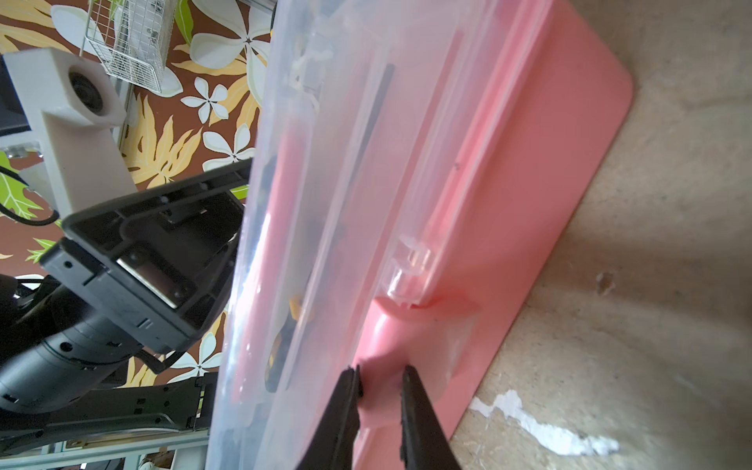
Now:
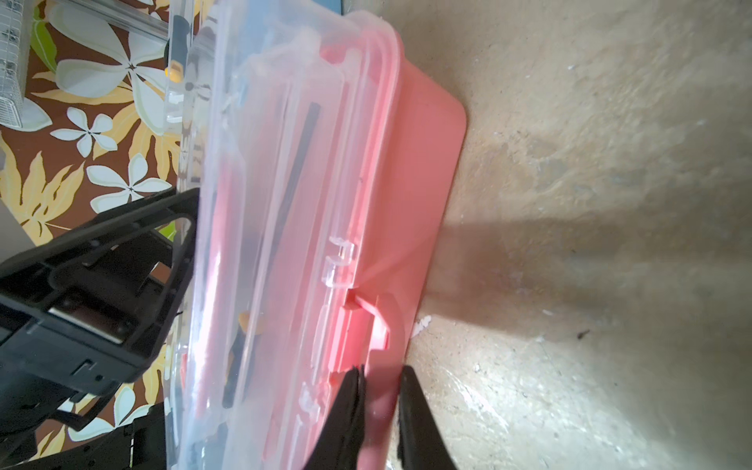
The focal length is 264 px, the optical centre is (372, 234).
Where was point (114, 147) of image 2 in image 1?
[226, 116]
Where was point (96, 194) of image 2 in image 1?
[207, 157]
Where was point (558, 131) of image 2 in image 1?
out of view
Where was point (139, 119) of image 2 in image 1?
[248, 91]
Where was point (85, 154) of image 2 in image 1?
[203, 120]
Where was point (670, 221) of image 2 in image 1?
out of view
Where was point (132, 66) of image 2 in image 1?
[248, 40]
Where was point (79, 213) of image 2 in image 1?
[193, 173]
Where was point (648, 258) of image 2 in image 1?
out of view
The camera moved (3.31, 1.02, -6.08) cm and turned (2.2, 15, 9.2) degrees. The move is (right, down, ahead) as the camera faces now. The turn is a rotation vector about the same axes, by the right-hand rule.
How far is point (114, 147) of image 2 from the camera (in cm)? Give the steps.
Same point in image 1: (226, 116)
Lens distortion: small, but non-square pixels can throw off triangulation
Depth ≈ 61.3 cm
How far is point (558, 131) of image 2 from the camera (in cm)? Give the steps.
Same point in image 1: out of view, so can't triangulate
Depth ≈ 12.3 cm
